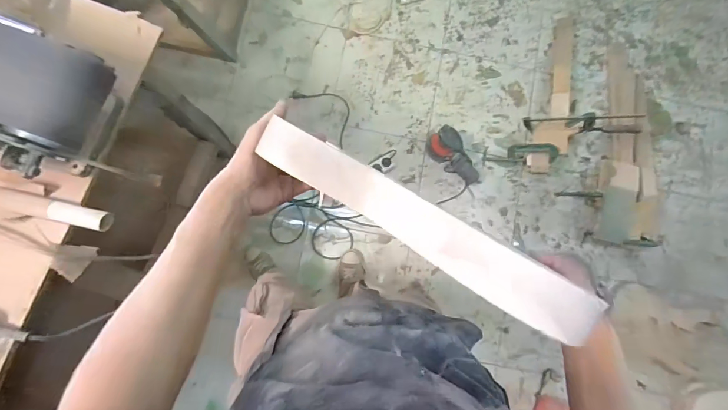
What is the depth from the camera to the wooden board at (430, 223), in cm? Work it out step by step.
Edges: (260, 137), (591, 327)
Actual size across the view ≈ 35.1 cm
Size in the image = √((591 - 260)² + (327 - 137)²) = 382 px
Focal length ≈ 350 px
Distance = focal length · actual size / size in the image = 350 · 35.1 / 382 = 32.2 cm
